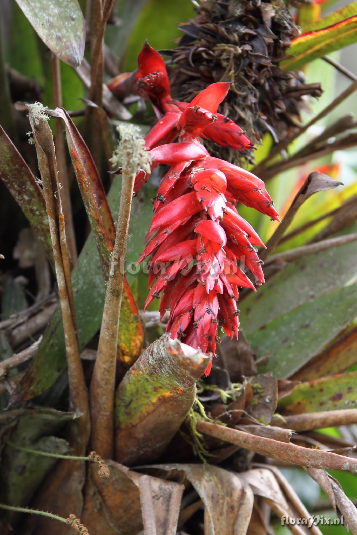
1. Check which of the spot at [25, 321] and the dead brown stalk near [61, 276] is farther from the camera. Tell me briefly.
Probably the spot at [25, 321].
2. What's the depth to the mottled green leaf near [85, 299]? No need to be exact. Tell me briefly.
50 centimeters or so.
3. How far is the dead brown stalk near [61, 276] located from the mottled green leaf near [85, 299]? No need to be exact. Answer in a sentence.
I get 6 centimeters.
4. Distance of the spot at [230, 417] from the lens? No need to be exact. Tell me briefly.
Around 48 centimeters.
